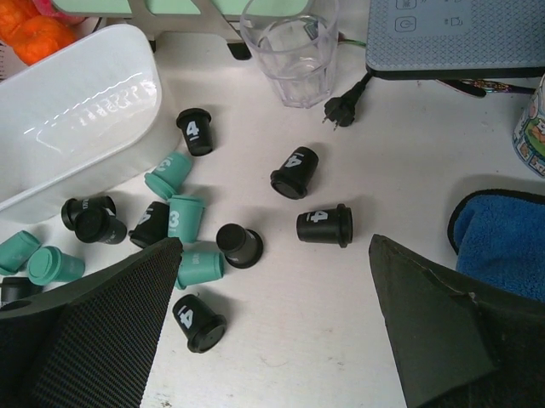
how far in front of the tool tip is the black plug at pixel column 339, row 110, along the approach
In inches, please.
Close to 7.3 inches.
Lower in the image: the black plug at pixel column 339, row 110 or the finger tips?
The finger tips are lower in the image.
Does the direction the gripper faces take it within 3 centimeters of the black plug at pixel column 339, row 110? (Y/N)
N.
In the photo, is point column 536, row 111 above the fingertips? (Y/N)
Y.
